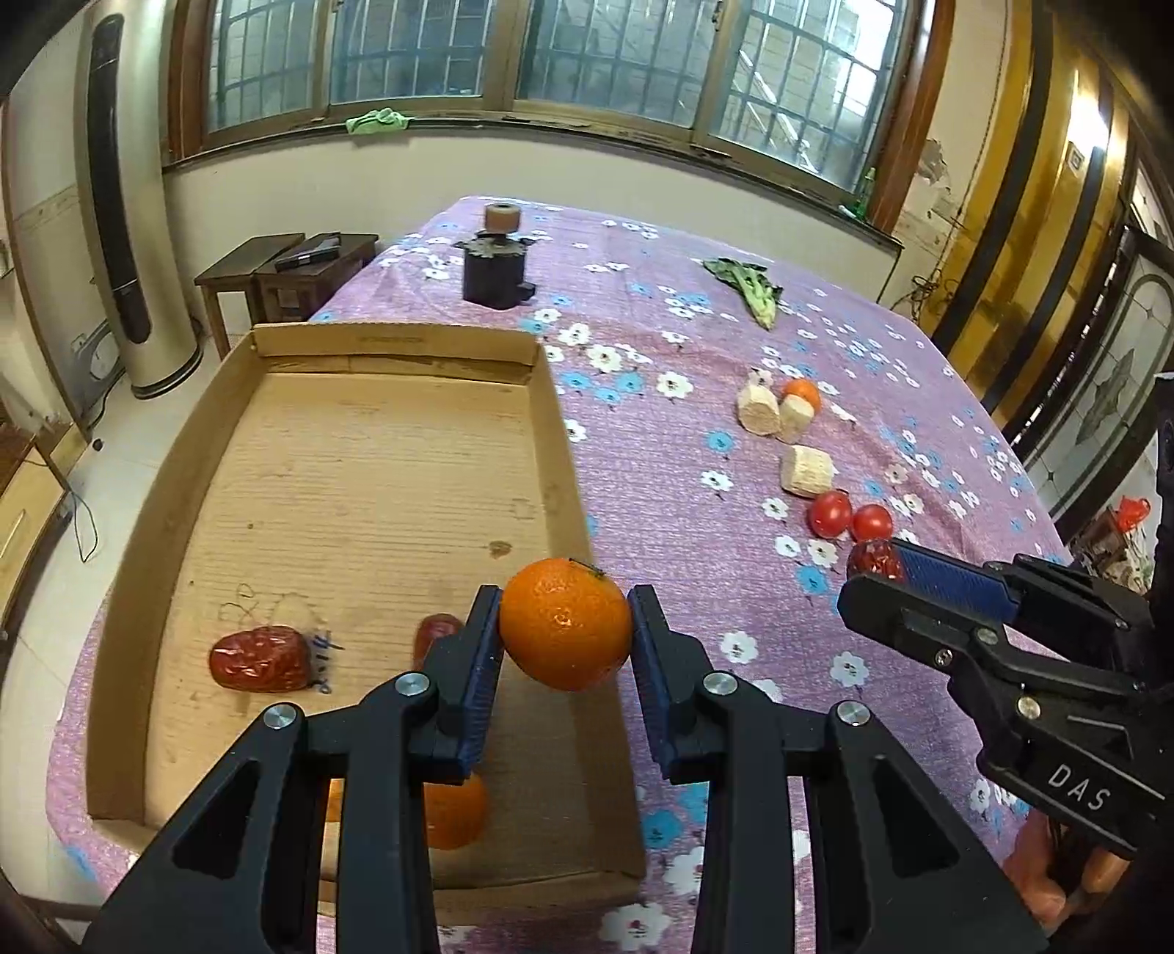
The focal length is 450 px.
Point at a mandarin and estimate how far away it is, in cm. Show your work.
Pixel: (567, 621)
Edge pixels: (515, 663), (615, 582)
Apparent span = √((615 − 515)² + (663 − 582)²) = 129 px
Actual span ≈ 3.1 cm
Depth = focal length × actual span ÷ apparent span = 450 × 3.1 ÷ 129 = 10.8 cm
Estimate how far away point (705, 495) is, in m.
0.267
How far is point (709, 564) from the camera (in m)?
0.233
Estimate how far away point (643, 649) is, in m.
0.093
